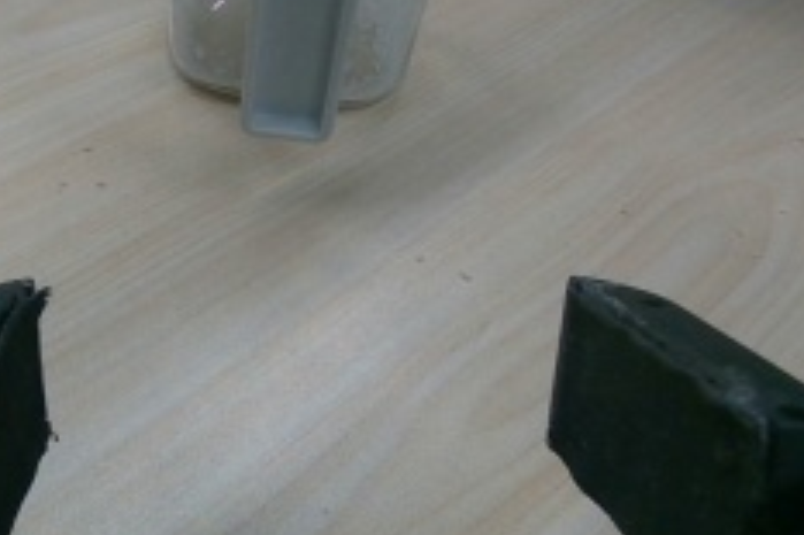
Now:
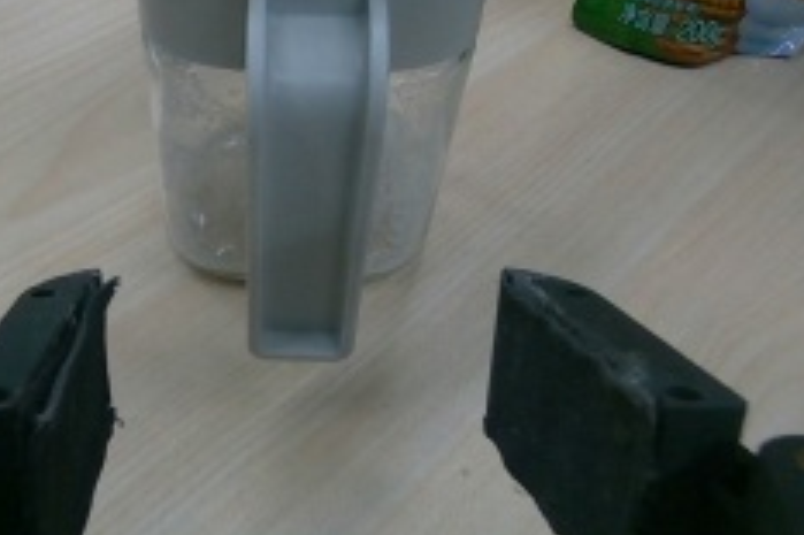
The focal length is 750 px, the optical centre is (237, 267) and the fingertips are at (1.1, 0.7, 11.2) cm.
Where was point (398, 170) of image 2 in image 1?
out of view
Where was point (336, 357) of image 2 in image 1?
[316, 139]
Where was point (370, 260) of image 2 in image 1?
[353, 86]
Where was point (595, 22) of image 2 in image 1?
out of view
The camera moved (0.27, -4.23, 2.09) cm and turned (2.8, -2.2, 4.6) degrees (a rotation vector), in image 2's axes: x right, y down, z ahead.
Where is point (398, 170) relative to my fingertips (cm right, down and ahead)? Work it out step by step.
In image 1: out of view, so can't triangulate
Depth: about 17.6 cm
Right of the camera = (x - centre x) * depth / focal length = (398 - 237) * 17.6 / 750 = 3.8 cm
Down from the camera = (y - centre y) * depth / focal length = (170 - 267) * 17.6 / 750 = -2.3 cm
From the fingertips = (right, down, depth) - fingertips = (3.8, -2.3, 17.6) - (1.1, 0.7, 11.2) = (2.7, -3.0, 6.4) cm
Would closing now pinch that exact spot? no
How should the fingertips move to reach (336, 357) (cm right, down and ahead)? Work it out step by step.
In image 1: (316, 139)
Lens distortion: small
Without the rotation = (316, 139) rotated by (-2.8, 2.2, -4.6) degrees = (335, 169)
Shift in y = 169 - 357 = -188 px
Pixels from centre = 169 - 267 = -98 px
Depth = (focal length * move down - pixels from centre * move ahead) / shift = (750 * (-4.23) - (-98) * 2.09) / (-188) = (-3172.5 - (-204.82)) / (-188) = -2967.68 / (-188) = 15.8 cm
Right of the camera = (x - centre x) * depth / focal length = (336 - 237) * 15.8 / 750 = 2.1 cm
Down from the camera = (y - centre y) * depth / focal length = (357 - 267) * 15.8 / 750 = 1.9 cm
From the fingertips = (right, down, depth) - fingertips = (2.1, 1.9, 15.8) - (1.1, 0.7, 11.2) = (1.0, 1.2, 4.6) cm
Would closing now pinch that exact spot? no
